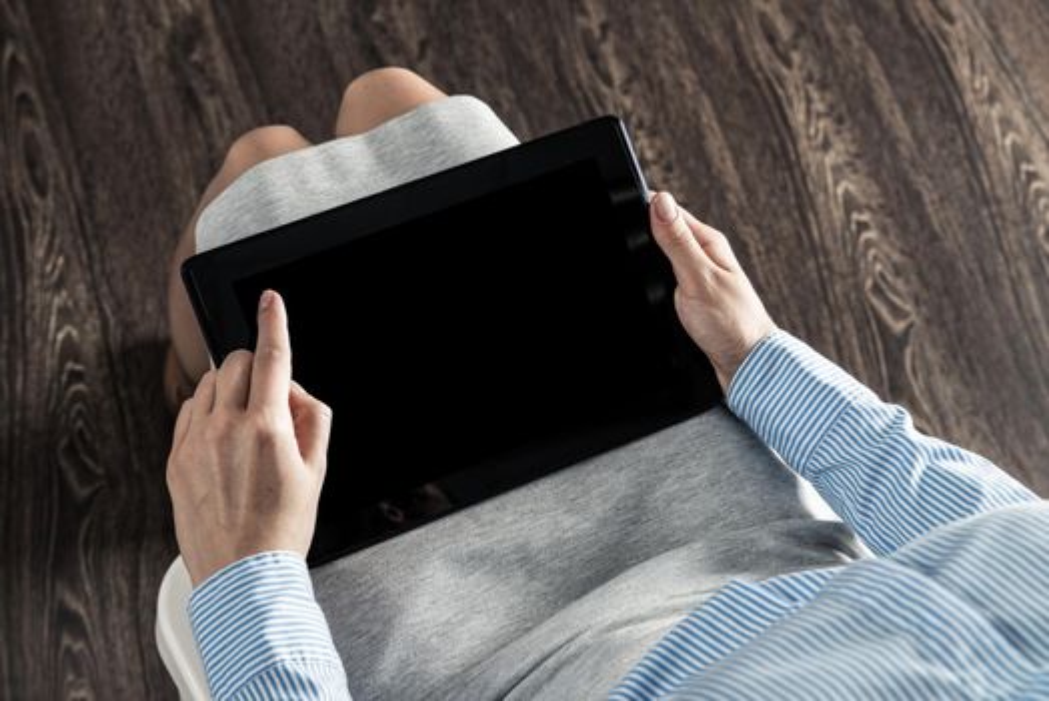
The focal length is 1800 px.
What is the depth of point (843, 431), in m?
0.947
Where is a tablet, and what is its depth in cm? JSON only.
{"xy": [467, 329], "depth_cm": 99.2}
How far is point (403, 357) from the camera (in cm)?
98.3
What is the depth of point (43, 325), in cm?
133.0
